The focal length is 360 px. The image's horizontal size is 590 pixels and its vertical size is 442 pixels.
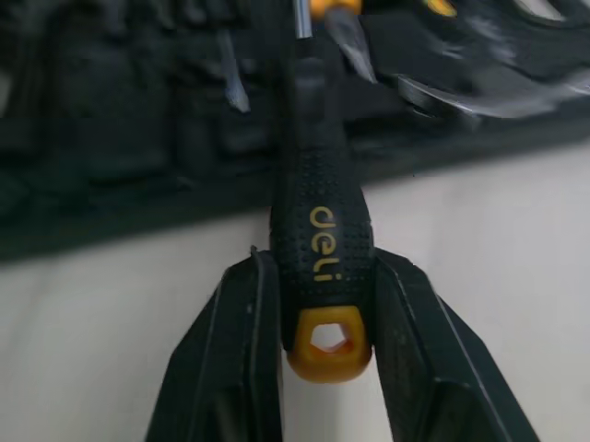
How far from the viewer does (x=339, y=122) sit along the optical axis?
0.10 metres

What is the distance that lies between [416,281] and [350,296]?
0.01 meters

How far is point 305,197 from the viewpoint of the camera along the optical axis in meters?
0.09

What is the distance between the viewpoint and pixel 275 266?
0.08 meters

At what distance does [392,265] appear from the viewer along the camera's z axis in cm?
7.9

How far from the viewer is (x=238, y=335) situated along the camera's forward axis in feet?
0.20

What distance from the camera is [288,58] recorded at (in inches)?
4.20

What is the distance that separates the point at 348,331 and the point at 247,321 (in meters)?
0.03

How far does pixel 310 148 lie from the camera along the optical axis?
0.09 meters

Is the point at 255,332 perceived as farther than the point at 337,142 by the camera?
No

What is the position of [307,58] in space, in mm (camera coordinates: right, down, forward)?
(3, -46, 104)

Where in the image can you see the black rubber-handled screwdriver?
[321,230]

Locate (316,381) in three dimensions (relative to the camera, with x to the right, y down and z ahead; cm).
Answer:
(0.5, 3.7, 8.3)

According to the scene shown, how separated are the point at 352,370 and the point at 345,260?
0.03 meters

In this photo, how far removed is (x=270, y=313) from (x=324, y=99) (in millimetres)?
62

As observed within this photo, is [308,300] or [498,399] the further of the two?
[308,300]

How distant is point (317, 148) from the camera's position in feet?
0.31
